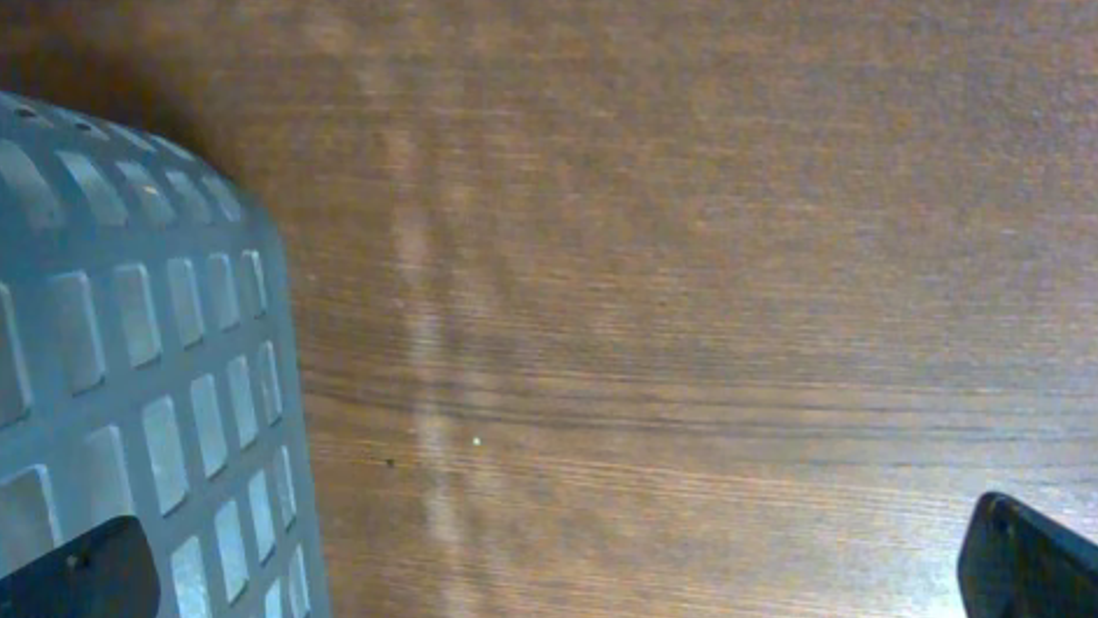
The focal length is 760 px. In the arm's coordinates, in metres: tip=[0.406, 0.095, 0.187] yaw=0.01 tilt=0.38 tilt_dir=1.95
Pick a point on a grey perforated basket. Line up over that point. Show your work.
Grey perforated basket: at (50, 388)
Spot straight below the gripper: (612, 323)
Error right in the picture ≈ -0.103 m
Error up in the picture ≈ 0.008 m, ignoring height (the point only appears below the landing spot because of the viewpoint)
Picture right, in the arm's axes = (cos(yaw), sin(yaw)) = (cos(0.01), sin(0.01)) = (1.000, 0.010)
Picture up, in the arm's axes = (-sin(yaw), cos(yaw)) = (-0.010, 1.000)
Move = error right × picture right + error up × picture up = -0.103 × (1.000, 0.010) + 0.008 × (-0.010, 1.000) = (-0.103, 0.007) m
Target = tip + move = (0.406, 0.095) + (-0.103, 0.007) = (0.303, 0.102) m
Distance to move = √((-0.103)² + 0.007²) = 0.103 m
Already lined up (within 0.02 m)? 0.103 ≥ 0.02, so no
